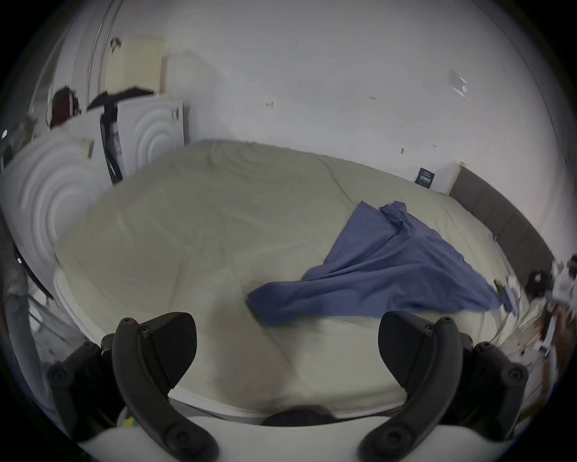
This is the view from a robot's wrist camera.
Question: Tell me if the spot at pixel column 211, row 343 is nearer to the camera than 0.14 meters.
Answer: no

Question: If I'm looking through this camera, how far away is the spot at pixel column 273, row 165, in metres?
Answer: The camera is 0.712 meters from the spot at pixel column 273, row 165.

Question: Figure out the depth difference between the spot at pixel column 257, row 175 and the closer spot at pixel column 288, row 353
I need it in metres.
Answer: Close to 0.409 meters.

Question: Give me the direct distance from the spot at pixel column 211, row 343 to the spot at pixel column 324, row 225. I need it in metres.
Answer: My estimate is 0.344 meters.

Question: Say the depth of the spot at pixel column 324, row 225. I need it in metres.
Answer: I'd say 0.414 meters.

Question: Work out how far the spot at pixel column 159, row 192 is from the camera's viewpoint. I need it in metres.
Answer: The camera is 0.437 meters from the spot at pixel column 159, row 192.

